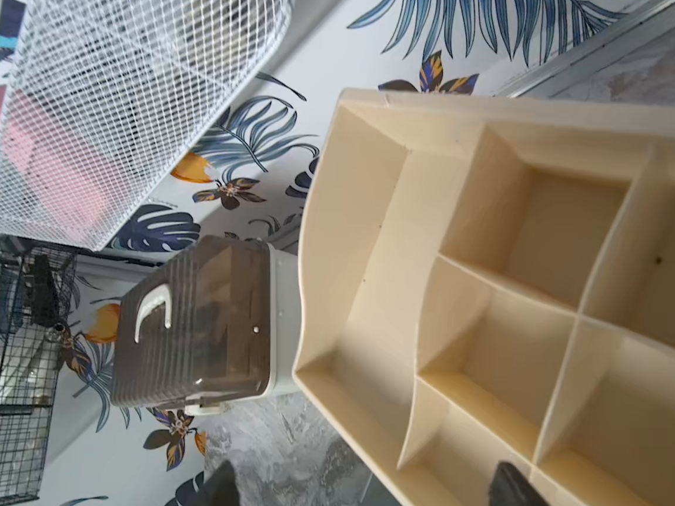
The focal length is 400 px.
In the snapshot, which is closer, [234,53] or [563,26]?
[234,53]

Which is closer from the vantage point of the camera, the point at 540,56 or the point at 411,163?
the point at 411,163

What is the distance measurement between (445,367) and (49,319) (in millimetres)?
688

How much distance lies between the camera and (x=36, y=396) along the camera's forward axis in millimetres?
612

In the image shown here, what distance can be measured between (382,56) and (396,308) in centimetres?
32.1

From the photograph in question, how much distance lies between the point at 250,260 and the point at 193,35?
0.303m

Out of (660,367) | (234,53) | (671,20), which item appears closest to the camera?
(660,367)

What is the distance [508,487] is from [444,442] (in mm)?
109

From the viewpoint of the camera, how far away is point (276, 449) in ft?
2.135

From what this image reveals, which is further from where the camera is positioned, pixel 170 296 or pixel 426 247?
pixel 170 296

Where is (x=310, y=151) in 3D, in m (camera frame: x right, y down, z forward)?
(-0.037, -0.139, 0.592)

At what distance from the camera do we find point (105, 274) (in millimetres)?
848

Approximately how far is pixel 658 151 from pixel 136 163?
346mm

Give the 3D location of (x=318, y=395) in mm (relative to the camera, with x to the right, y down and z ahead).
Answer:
(-10, 75, 224)

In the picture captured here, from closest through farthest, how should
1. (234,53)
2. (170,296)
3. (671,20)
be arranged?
(234,53), (671,20), (170,296)

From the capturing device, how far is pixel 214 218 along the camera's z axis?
766 millimetres

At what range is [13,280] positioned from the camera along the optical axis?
686 mm

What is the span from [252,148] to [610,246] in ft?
1.741

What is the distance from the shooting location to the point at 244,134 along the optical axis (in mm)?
550

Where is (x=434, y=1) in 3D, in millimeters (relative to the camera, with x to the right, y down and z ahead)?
(96, -228, 383)

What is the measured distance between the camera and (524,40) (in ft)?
1.404

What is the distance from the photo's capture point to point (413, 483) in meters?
0.175

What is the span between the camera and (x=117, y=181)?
14.48 inches
